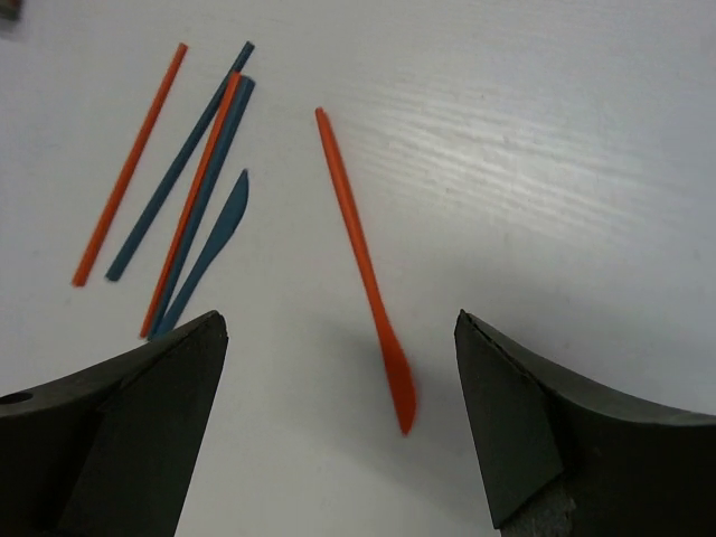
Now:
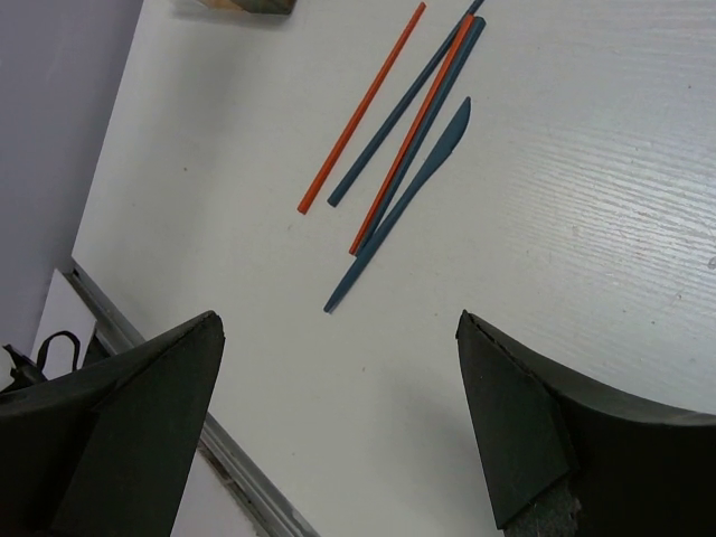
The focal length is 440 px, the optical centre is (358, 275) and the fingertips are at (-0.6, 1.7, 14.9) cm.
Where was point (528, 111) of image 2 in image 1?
[307, 196]
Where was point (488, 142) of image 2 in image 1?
[270, 226]
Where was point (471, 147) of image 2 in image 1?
[254, 230]
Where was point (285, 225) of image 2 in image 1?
[62, 298]
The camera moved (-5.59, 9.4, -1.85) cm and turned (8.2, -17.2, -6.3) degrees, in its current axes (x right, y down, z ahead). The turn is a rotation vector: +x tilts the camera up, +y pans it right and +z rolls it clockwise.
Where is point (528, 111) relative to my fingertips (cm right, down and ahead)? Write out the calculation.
Match in image 1: (307, 196)
Lens distortion: small
Corrected for the turn = (307, 196) rotated by (-8.2, 17.2, 6.3) degrees = (446, 262)
Disparity in y = 262 - 111 = 151 px
Pixels from centre = 262 - 275 = -13 px
Depth = (focal length * move down - pixels from centre * move ahead) / disparity = (440 * 9.4 - (-13) * (-1.85)) / 151 = (4136 - 24.05) / 151 = 4111.95 / 151 = 27.2 cm
Right of the camera ~ 10.7 cm
Down from the camera ~ -10.3 cm
Offset = (right, down, depth) - fingertips = (10.7, -10.3, 27.2) - (-0.6, 1.7, 14.9) = (11.3, -12.0, 12.3) cm
Between the fingers? no
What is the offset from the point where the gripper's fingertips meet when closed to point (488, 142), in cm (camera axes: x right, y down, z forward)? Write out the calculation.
Match in image 1: (270, 226)
Lens distortion: small
Corrected for the turn = (270, 226) rotated by (-8.2, 17.2, 6.3) degrees = (406, 288)
Disparity in y = 288 - 142 = 146 px
Pixels from centre = 288 - 275 = 13 px
Depth = (focal length * move down - pixels from centre * move ahead) / disparity = (440 * 9.4 - 13 * (-1.85)) / 146 = (4136 - (-24.05)) / 146 = 4160.05 / 146 = 28.5 cm
Right of the camera = (x - centre x) * depth / focal length = (488 - 358) * 28.5 / 440 = 8.4 cm
Down from the camera = (y - centre y) * depth / focal length = (142 - 275) * 28.5 / 440 = -8.6 cm
Offset = (right, down, depth) - fingertips = (8.4, -8.6, 28.5) - (-0.6, 1.7, 14.9) = (9.0, -10.3, 13.6) cm
Between the fingers? no
